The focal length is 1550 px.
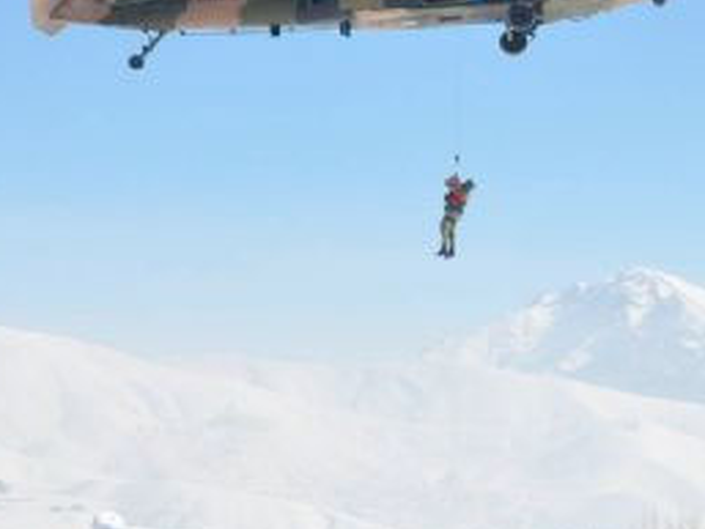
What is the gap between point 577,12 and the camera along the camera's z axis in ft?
95.7

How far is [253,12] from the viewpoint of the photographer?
31462 millimetres

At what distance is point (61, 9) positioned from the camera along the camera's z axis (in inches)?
1380

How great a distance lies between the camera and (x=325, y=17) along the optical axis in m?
30.8

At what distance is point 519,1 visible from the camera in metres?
28.8

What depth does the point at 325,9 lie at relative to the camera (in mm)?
30709

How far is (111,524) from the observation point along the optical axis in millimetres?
29540

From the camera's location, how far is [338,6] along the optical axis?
1198 inches

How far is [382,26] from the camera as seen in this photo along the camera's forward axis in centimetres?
3023
